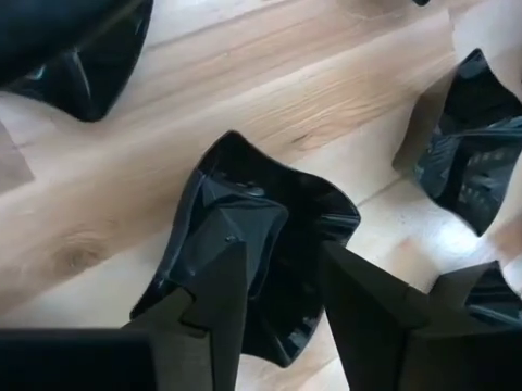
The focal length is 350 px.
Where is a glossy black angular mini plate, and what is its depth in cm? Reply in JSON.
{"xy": [470, 126], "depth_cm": 21.0}
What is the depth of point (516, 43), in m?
0.264
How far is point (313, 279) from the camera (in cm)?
16.7
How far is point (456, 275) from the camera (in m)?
0.262
